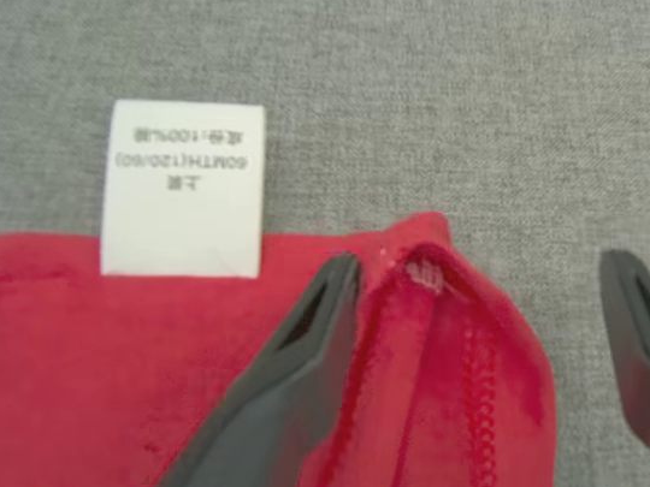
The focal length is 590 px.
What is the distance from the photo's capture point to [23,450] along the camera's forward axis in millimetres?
106

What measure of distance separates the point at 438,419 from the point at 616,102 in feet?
0.292

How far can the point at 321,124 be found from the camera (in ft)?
0.440

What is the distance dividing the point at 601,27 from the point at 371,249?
92mm

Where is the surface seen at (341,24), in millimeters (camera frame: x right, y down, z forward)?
(4, -54, 146)

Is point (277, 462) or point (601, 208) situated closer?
point (277, 462)

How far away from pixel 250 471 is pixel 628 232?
0.094 metres

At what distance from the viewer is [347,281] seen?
0.323ft

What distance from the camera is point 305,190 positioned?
0.127 meters

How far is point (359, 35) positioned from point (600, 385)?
98 millimetres

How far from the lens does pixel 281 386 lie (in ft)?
0.262

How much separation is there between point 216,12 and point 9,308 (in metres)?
0.079

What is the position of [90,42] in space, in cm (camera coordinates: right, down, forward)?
(-5.2, -4.5, 14.5)

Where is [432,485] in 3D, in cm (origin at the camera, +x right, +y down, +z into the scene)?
(1.9, 4.2, 10.1)

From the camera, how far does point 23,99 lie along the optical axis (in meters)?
0.139

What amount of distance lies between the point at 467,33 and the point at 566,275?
2.67 inches

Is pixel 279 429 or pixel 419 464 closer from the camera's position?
pixel 279 429

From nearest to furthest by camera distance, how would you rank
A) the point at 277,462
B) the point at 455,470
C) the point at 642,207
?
the point at 277,462 < the point at 455,470 < the point at 642,207

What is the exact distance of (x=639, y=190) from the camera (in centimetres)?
12.4

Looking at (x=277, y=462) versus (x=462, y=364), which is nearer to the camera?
(x=277, y=462)

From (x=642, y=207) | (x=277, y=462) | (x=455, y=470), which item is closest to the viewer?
(x=277, y=462)

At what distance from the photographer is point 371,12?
14.8 centimetres

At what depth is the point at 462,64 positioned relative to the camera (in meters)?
0.140
